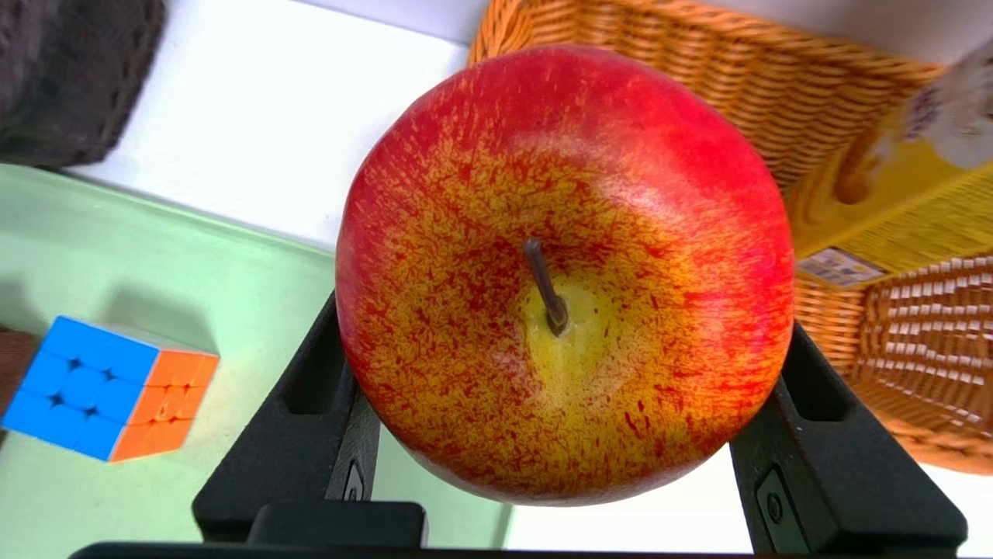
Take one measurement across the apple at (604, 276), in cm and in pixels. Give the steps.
Real size ≈ 6.6 cm
Endpoints: (336, 276), (792, 276)
Apparent size = 792 - 336 = 456 px
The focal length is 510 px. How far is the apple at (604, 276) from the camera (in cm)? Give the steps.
Distance = focal length * real size / apparent size = 510 * 6.6 / 456 = 7.4 cm
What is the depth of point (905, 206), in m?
0.20
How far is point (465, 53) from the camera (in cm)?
34.3
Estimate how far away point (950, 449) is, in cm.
21.4
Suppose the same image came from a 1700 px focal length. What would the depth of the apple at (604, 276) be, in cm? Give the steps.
Distance = focal length * real size / apparent size = 1700 * 6.6 / 456 = 24.6 cm
